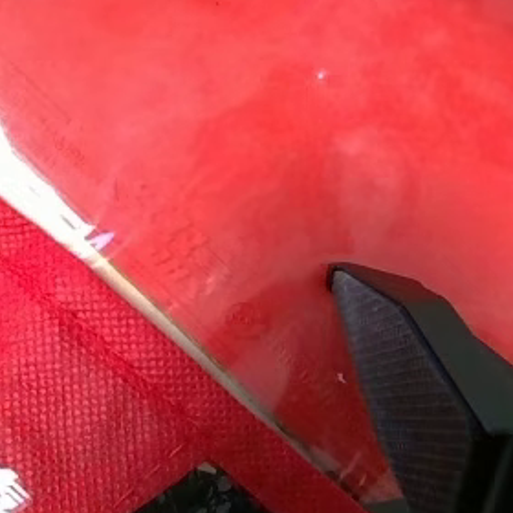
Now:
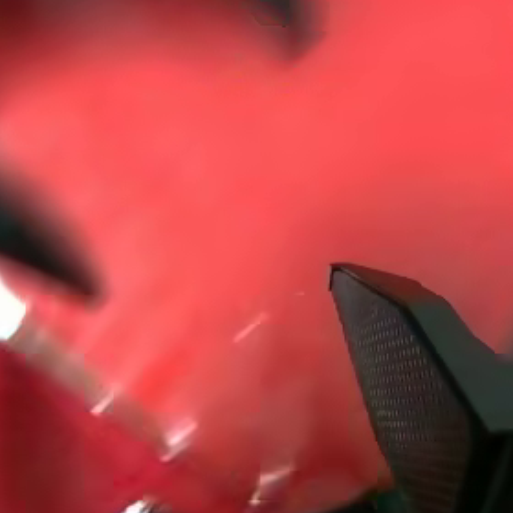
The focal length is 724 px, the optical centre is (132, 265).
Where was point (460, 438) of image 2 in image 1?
on the gripper
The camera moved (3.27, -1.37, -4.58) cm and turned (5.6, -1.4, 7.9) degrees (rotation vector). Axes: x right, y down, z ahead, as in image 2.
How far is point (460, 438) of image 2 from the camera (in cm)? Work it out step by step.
In image 1: it moves with the camera, so can't triangulate
Depth by eye ≈ 8.7 cm
